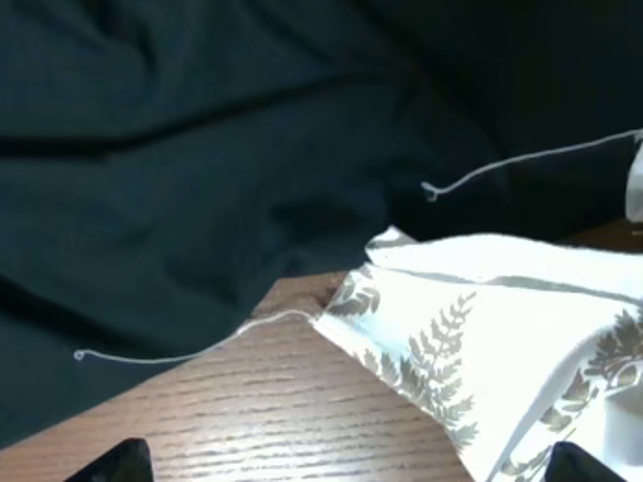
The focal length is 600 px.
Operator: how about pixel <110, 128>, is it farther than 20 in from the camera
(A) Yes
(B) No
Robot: B
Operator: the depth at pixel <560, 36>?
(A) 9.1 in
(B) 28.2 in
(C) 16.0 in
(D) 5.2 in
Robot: A
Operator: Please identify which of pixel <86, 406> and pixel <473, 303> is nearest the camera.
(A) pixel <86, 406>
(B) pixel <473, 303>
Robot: B
